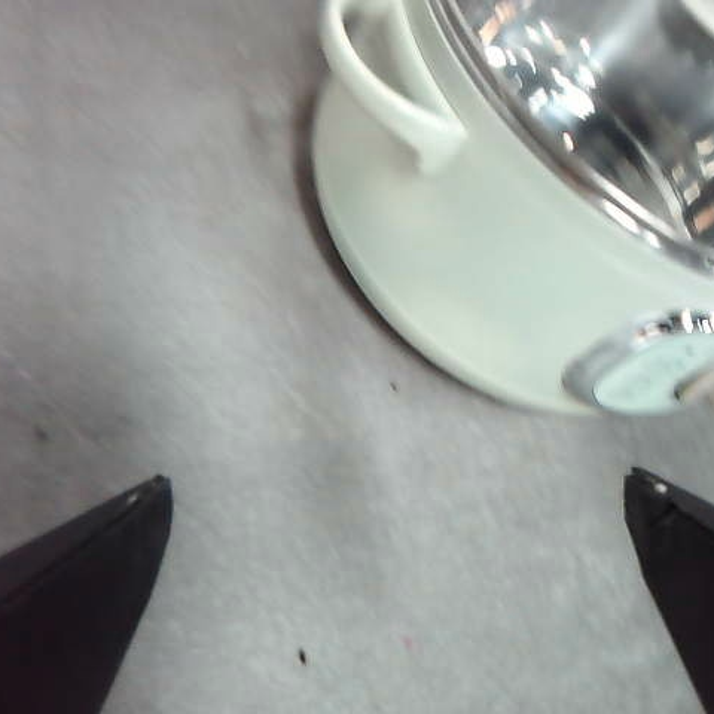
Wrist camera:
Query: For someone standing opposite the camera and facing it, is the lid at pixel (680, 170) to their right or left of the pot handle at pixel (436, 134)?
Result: left
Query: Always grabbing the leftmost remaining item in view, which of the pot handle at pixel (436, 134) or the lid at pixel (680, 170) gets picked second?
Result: the lid
